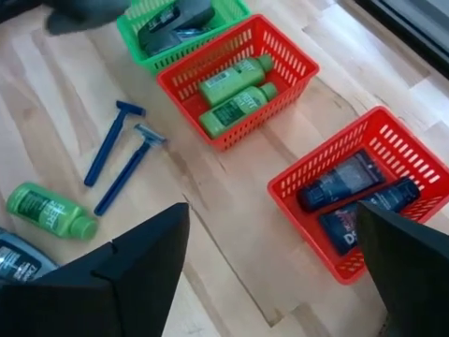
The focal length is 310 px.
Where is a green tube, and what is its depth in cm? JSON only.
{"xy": [34, 204], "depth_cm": 32.2}
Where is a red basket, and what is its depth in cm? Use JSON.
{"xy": [377, 134], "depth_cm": 33.6}
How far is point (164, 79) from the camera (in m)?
0.345
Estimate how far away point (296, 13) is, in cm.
44.6
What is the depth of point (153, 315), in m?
0.076
